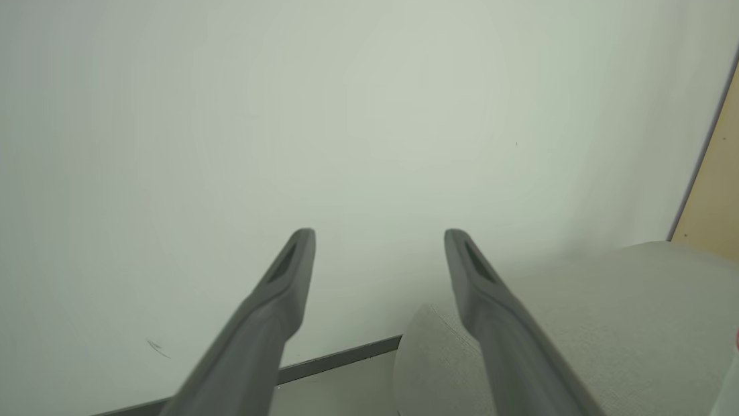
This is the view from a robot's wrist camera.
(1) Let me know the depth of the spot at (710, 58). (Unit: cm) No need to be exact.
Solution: 128 cm.
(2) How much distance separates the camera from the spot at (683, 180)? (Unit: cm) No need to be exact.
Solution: 150 cm.
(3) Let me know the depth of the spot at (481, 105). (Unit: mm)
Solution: 825 mm.
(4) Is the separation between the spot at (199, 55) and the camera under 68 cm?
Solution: Yes.
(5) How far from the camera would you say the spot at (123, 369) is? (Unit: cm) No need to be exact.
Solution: 66 cm.
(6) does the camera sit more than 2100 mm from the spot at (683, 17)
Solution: No.
